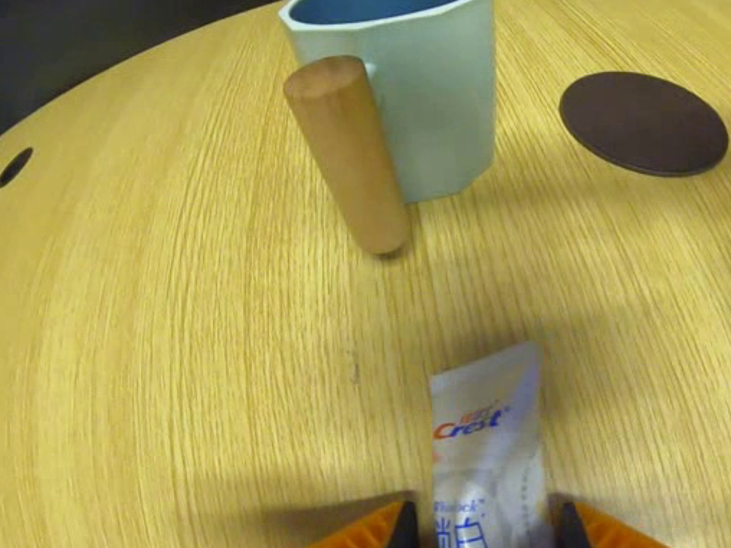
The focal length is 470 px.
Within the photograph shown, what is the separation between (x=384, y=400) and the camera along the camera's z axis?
176mm

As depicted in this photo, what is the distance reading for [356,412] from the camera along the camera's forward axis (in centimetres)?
17.6

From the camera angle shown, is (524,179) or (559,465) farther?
(524,179)

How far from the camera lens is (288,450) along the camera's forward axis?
176mm

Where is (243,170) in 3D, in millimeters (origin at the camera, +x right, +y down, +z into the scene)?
(-78, -73, 276)

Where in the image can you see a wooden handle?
[346,151]

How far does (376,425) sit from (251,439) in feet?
0.188

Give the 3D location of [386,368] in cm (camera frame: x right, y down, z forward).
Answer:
(0.8, 4.3, 18.2)

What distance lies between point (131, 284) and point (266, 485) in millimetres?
159

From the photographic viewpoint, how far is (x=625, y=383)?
15.2 centimetres

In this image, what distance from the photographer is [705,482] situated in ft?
0.400

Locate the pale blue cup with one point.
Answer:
[406, 76]

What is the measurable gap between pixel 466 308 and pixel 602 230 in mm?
76

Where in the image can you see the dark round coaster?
(643, 122)

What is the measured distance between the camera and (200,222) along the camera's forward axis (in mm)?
263

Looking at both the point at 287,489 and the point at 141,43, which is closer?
the point at 287,489

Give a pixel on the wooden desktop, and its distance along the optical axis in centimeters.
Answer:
(161, 335), 22.6 centimeters

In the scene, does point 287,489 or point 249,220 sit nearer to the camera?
point 287,489

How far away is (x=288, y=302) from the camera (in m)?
0.212

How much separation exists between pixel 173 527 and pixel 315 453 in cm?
8.9

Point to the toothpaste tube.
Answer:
(489, 508)

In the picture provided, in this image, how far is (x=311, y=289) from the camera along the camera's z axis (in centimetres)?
21.2
